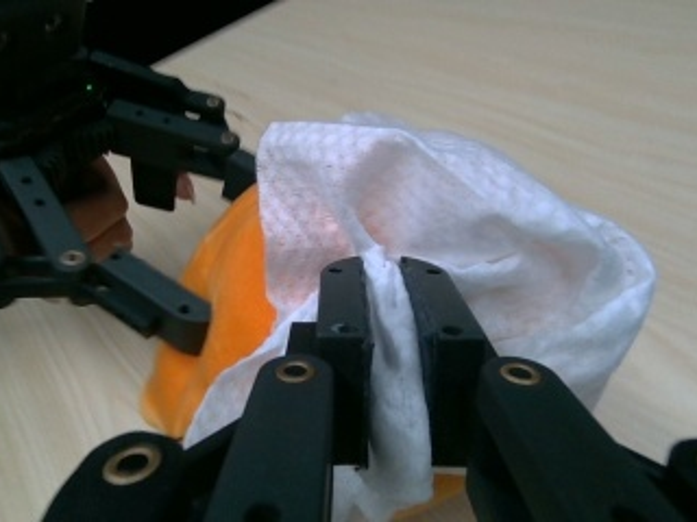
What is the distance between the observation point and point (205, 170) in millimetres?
188

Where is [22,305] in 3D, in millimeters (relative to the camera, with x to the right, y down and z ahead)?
(-203, 28, 285)

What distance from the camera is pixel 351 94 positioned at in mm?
388

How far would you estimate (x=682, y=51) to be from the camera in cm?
34.2

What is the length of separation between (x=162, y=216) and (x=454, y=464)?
290 millimetres

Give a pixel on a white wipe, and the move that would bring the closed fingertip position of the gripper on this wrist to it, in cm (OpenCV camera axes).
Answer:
[480,238], offset (2.5, -1.4, -0.3)

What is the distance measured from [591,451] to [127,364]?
0.777ft

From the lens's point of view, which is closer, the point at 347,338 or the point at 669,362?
the point at 347,338

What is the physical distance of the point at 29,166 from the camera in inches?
6.04

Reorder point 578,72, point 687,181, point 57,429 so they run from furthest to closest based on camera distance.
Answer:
1. point 578,72
2. point 687,181
3. point 57,429

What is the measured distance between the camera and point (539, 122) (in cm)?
31.5

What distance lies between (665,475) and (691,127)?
302mm

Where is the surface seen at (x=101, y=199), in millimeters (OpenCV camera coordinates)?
(-106, -27, 198)

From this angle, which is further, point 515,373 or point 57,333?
point 57,333

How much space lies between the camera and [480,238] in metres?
0.110

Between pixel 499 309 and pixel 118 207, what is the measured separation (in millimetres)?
169

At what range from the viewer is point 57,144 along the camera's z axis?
0.168 meters

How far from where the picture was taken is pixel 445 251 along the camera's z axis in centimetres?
11.6
